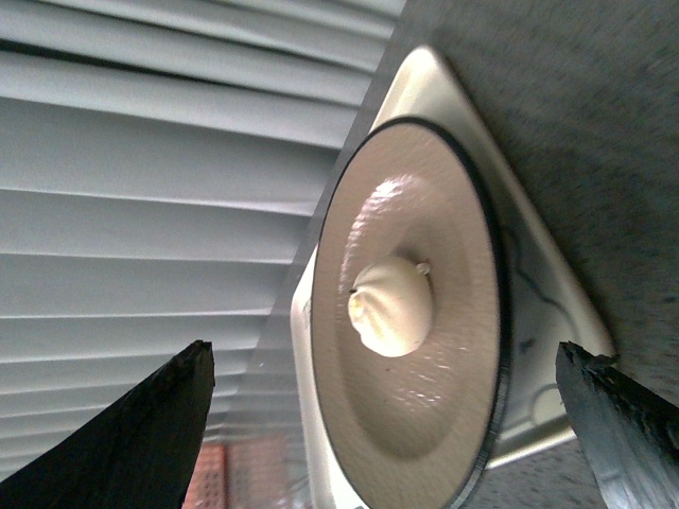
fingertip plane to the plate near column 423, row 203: 0.141 meters
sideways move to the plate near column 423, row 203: right 0.038 meters
